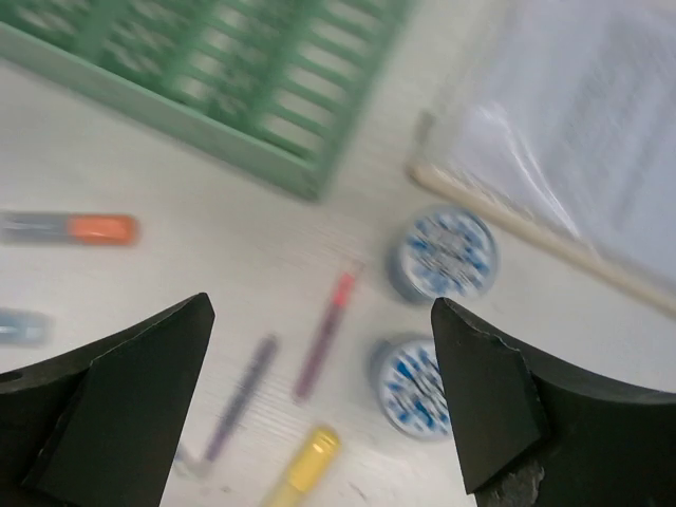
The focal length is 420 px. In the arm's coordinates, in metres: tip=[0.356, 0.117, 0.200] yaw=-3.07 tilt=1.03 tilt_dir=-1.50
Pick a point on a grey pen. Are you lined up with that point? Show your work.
Grey pen: pixel (266, 351)
Going straight down, the gripper lands at: (329, 312)
Error right in the picture: about -0.049 m
Error up in the picture: about -0.031 m
Picture right, in the arm's axes = (cos(yaw), sin(yaw)) = (cos(-3.07), sin(-3.07)) = (-0.997, -0.072)
Picture up, in the arm's axes = (-sin(yaw), cos(yaw)) = (0.072, -0.997)
Move = error right * picture right + error up * picture up = -0.049 * (-0.997, -0.072) + (-0.031) * (0.072, -0.997) = (0.047, 0.034) m
Target = tip + move = (0.356, 0.117) + (0.047, 0.034) = (0.403, 0.151) m
Distance to move = sqrt(0.047^2 + 0.034^2) = 0.058 m
Lined up (within 0.02 m)? 0.058 >= 0.02, so no
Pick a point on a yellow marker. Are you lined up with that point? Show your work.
Yellow marker: pixel (320, 448)
Going straight down, the gripper lands at: (329, 312)
Error right in the picture: about -0.005 m
Error up in the picture: about -0.101 m
Picture right, in the arm's axes = (cos(yaw), sin(yaw)) = (cos(-3.07), sin(-3.07)) = (-0.997, -0.072)
Picture up, in the arm's axes = (-sin(yaw), cos(yaw)) = (0.072, -0.997)
Move = error right * picture right + error up * picture up = -0.005 * (-0.997, -0.072) + (-0.101) * (0.072, -0.997) = (-0.002, 0.101) m
Target = tip + move = (0.356, 0.117) + (-0.002, 0.101) = (0.354, 0.218) m
Distance to move = sqrt((-0.002)^2 + 0.101^2) = 0.101 m
Lined up (within 0.02 m)? 0.101 >= 0.02, so no
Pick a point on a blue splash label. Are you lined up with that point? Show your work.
Blue splash label: pixel (449, 254)
Going straight down, the gripper lands at: (329, 312)
Error right in the picture: about 0.078 m
Error up in the picture: about 0.038 m
Picture right, in the arm's axes = (cos(yaw), sin(yaw)) = (cos(-3.07), sin(-3.07)) = (-0.997, -0.072)
Picture up, in the arm's axes = (-sin(yaw), cos(yaw)) = (0.072, -0.997)
Move = error right * picture right + error up * picture up = 0.078 * (-0.997, -0.072) + 0.038 * (0.072, -0.997) = (-0.075, -0.044) m
Target = tip + move = (0.356, 0.117) + (-0.075, -0.044) = (0.281, 0.073) m
Distance to move = sqrt((-0.075)^2 + (-0.044)^2) = 0.087 m
Lined up (within 0.02 m)? 0.087 >= 0.02, so no
